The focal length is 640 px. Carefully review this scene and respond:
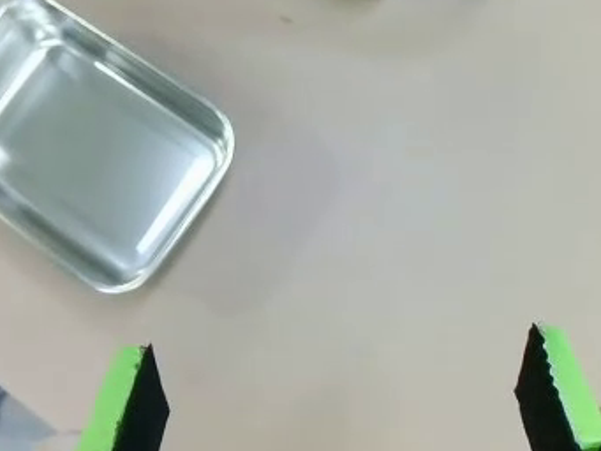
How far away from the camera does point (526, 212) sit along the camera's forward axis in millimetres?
420

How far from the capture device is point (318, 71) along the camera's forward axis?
425 millimetres

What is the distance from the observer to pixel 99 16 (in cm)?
42.2

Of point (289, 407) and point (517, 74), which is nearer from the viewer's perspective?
point (289, 407)

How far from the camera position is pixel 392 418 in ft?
1.318

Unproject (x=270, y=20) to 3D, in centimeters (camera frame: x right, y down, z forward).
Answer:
(-2.1, -14.2, 42.8)

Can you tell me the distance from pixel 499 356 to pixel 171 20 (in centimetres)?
32.2

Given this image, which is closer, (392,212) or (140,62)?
(140,62)

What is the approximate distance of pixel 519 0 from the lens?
438mm

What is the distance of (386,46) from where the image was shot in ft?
1.410

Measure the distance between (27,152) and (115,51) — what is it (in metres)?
0.098

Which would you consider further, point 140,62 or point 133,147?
point 133,147

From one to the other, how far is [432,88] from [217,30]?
15.4 centimetres

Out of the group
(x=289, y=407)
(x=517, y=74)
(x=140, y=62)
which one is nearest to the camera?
(x=140, y=62)

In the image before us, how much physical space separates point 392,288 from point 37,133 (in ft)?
0.853

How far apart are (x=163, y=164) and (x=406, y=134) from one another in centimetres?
16.3

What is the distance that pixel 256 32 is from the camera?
1.400ft

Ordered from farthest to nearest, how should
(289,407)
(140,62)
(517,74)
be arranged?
(517,74), (289,407), (140,62)

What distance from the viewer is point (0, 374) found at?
39.4 cm

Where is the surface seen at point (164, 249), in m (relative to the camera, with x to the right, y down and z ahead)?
(-0.081, 0.015, 0.376)

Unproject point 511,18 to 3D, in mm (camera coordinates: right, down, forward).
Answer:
(156, -150, 436)

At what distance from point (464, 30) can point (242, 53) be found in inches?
6.27

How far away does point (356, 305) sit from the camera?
1.342 ft
